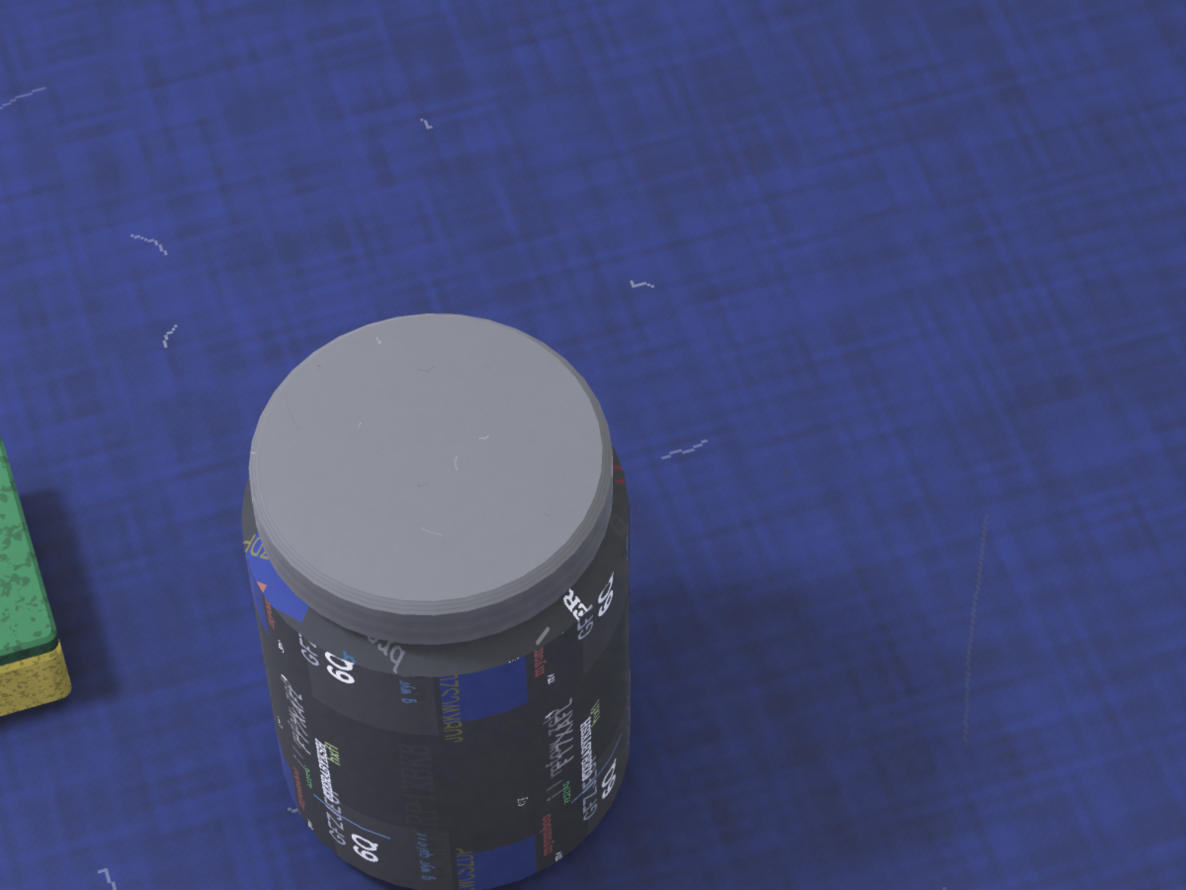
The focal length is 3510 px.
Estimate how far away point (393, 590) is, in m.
0.676
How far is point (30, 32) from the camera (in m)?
0.914
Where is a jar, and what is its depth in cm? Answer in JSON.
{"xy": [442, 599], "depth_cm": 67.5}
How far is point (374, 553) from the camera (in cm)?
68.1
